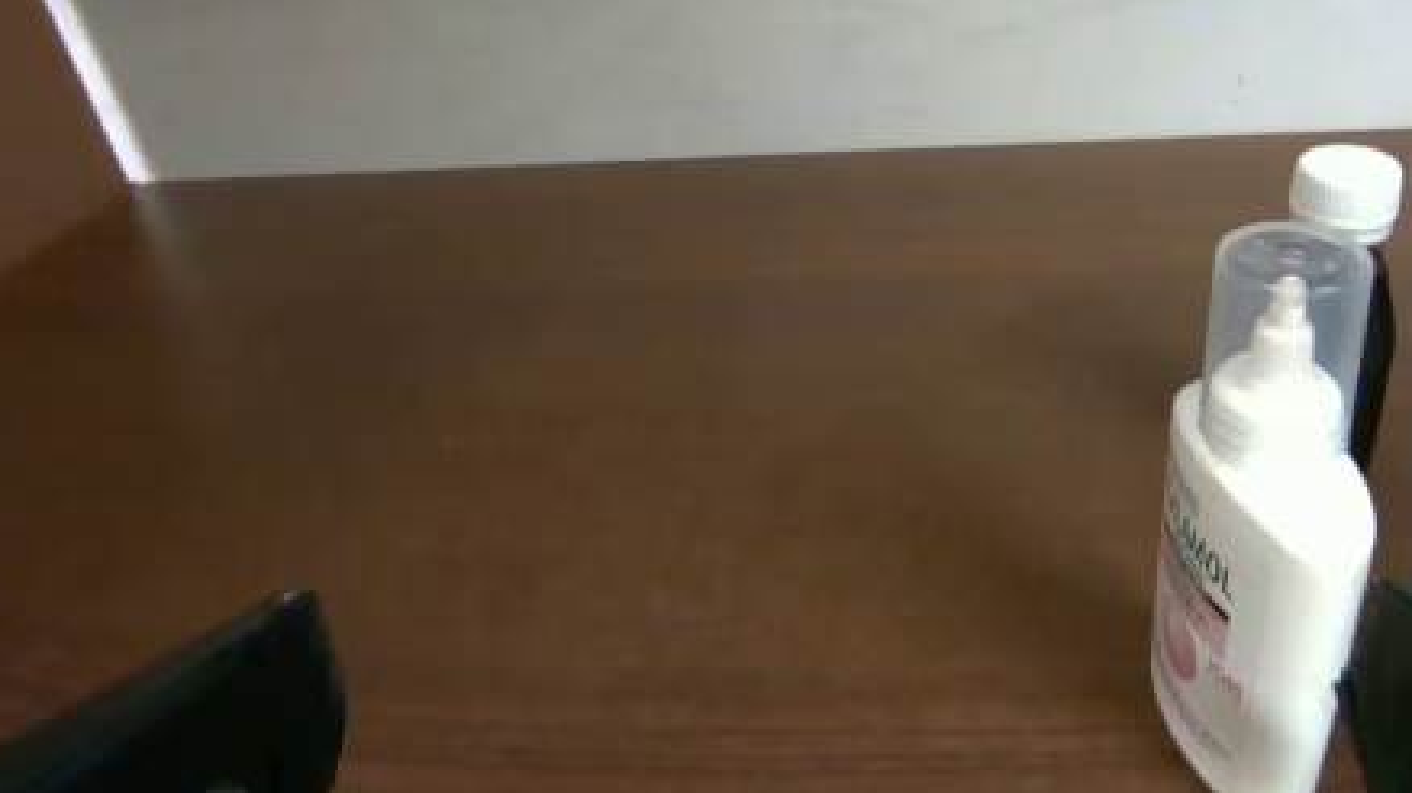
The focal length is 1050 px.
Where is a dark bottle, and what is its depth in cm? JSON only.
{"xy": [1349, 175], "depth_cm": 30.5}
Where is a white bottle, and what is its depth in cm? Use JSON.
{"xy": [1271, 510], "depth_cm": 21.5}
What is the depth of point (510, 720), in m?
0.298
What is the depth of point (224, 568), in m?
0.364
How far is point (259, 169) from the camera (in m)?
0.683
